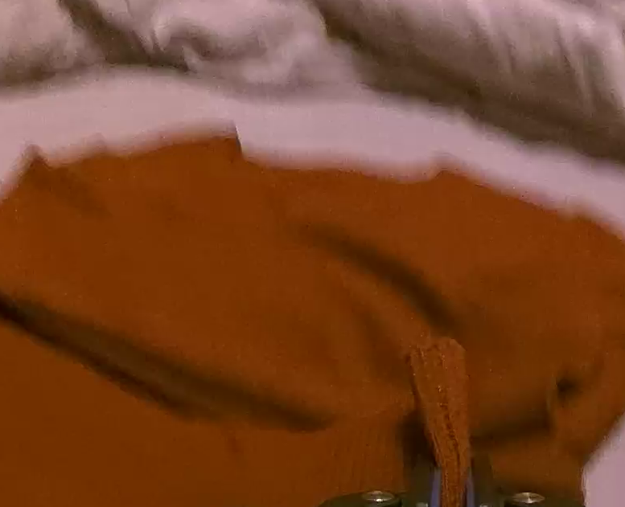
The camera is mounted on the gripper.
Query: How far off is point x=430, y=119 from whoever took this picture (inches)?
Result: It's about 20.1 inches away.
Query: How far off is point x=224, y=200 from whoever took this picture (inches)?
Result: It's about 15.4 inches away.
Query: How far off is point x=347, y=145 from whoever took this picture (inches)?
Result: It's about 18.7 inches away.
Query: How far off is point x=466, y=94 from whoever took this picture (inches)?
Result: It's about 20.2 inches away.
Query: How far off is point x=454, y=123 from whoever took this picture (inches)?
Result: It's about 19.7 inches away.
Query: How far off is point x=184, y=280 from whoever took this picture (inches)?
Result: It's about 12.3 inches away.
